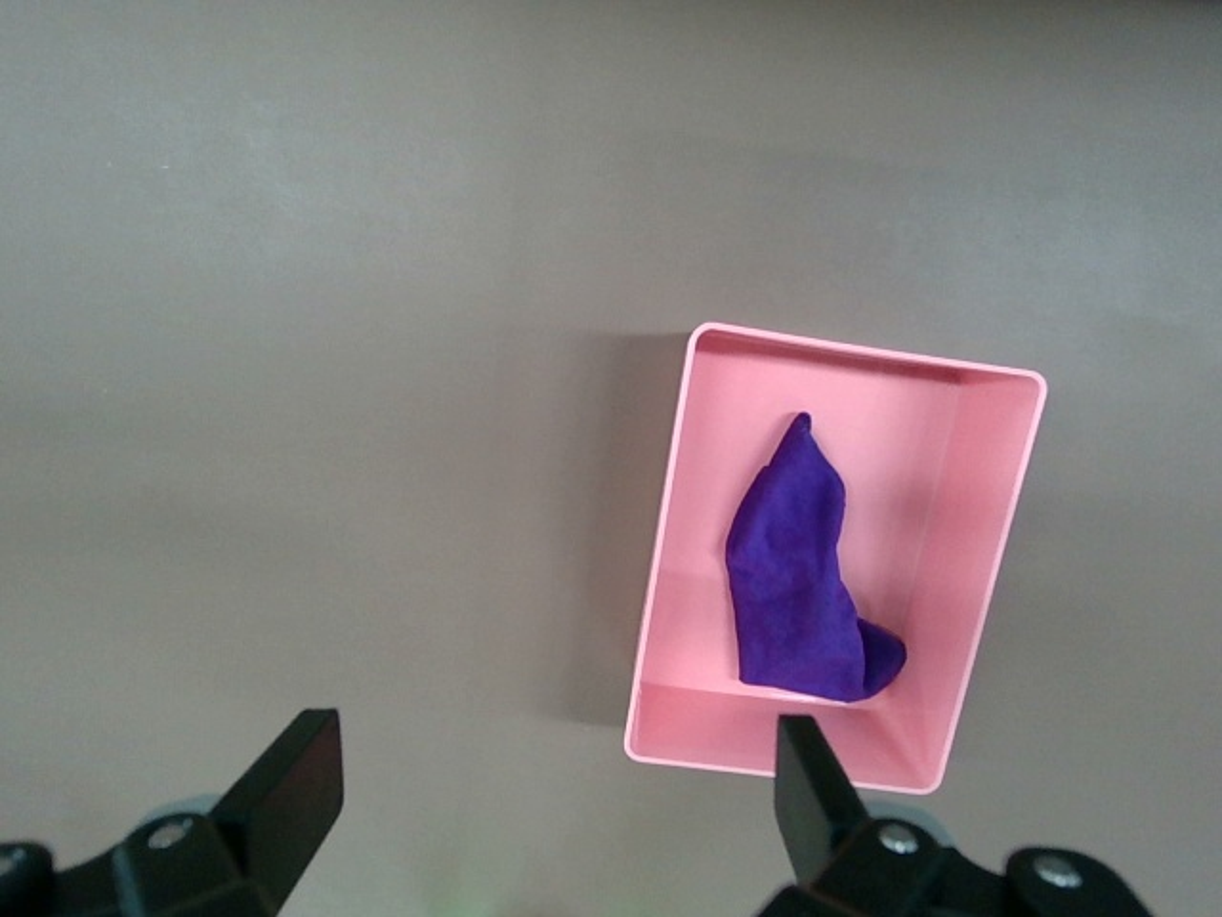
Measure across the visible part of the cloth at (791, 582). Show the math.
True size: about 19.7 cm
Edge pixels: (754, 479), (835, 700)
Size in pixels = sqrt((835 - 754)^2 + (700 - 479)^2) = 235 px
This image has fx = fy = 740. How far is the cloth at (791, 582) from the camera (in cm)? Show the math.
Depth = focal length * true size / size in pixels = 740 * 19.7 / 235 = 62.0 cm
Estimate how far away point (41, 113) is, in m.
0.538
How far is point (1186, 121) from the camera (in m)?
0.545
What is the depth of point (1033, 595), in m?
0.624
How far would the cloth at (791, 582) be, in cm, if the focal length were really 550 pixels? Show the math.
Depth = focal length * true size / size in pixels = 550 * 19.7 / 235 = 46.1 cm
